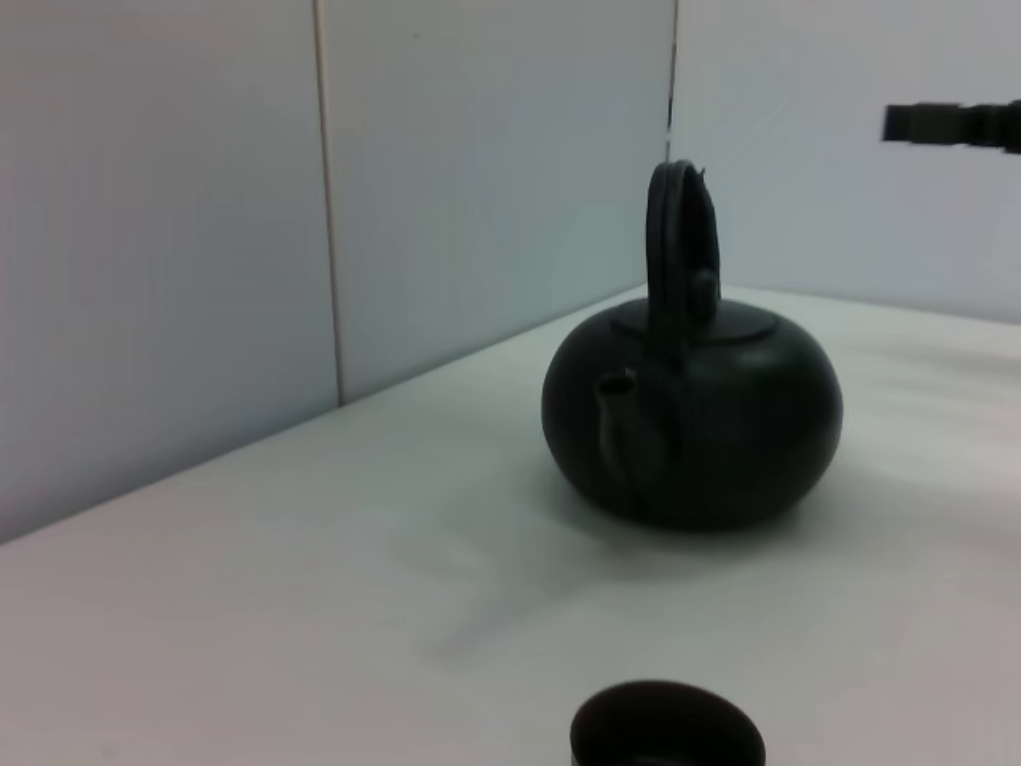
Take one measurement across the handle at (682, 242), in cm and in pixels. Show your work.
Real size ≈ 7.4 cm
Opposite edges: (680, 160), (685, 337)
Size in the image = √((685 - 680)² + (337 - 160)²) = 177 px
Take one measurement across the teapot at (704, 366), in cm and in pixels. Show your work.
Real size ≈ 11.7 cm
Opposite edges: (601, 311), (838, 439)
Size in the image = √((838 - 601)² + (439 - 311)²) = 269 px
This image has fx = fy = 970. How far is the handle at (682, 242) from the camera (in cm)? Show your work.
Depth = focal length · real size / size in the image = 970 · 7.4 / 177 = 40.6 cm
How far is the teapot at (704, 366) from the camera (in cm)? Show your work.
Depth = focal length · real size / size in the image = 970 · 11.7 / 269 = 42.2 cm
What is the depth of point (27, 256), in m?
0.418
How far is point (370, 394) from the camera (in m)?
0.605
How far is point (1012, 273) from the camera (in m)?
0.726
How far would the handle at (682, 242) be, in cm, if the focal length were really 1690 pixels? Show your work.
Depth = focal length · real size / size in the image = 1690 · 7.4 / 177 = 70.7 cm
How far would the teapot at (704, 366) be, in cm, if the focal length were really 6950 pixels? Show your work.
Depth = focal length · real size / size in the image = 6950 · 11.7 / 269 = 302.3 cm
